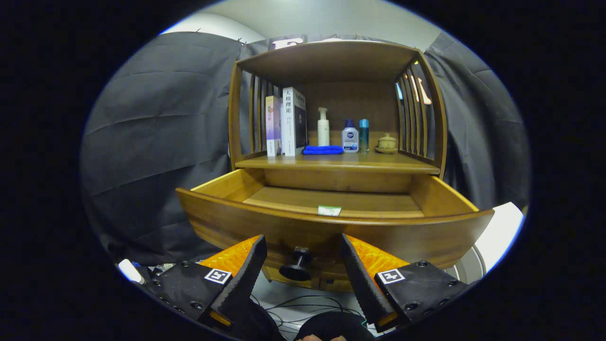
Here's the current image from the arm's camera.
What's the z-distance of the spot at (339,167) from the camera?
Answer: It's about 12.8 in away.
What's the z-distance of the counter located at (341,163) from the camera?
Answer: It's about 13.5 in away.
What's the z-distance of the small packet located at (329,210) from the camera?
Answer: It's about 13.4 in away.
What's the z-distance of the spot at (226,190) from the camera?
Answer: It's about 13.7 in away.
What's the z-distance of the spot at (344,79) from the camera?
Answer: It's about 20.5 in away.
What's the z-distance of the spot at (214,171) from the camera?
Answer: It's about 33.2 in away.
